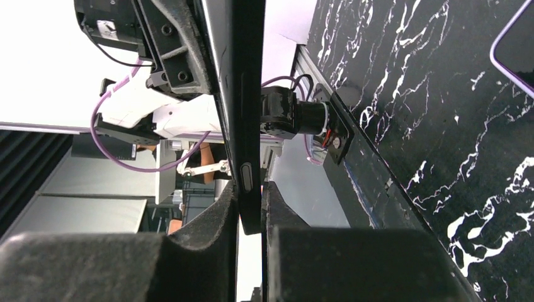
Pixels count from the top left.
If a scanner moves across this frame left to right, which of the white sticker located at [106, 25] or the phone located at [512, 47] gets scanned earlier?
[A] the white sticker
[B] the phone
A
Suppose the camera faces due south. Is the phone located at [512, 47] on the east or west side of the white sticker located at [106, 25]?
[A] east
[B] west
B
